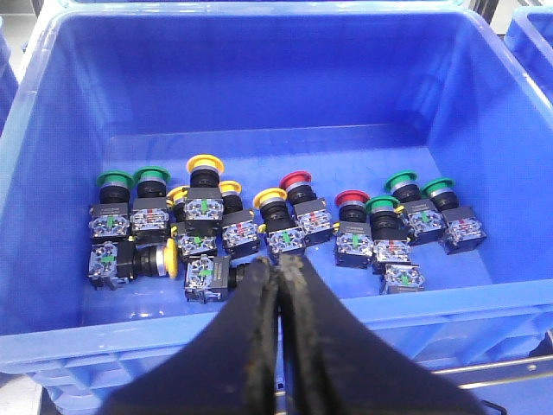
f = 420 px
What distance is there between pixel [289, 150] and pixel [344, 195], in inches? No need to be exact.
Around 4 inches.
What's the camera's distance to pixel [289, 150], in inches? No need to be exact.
About 21 inches from the camera.
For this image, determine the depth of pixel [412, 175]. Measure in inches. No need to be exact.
I'd say 19 inches.
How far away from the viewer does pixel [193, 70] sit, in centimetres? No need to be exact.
45 centimetres, roughly.
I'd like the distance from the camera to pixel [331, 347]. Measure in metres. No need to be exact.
0.07 metres, roughly.
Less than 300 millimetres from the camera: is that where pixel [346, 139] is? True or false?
False.
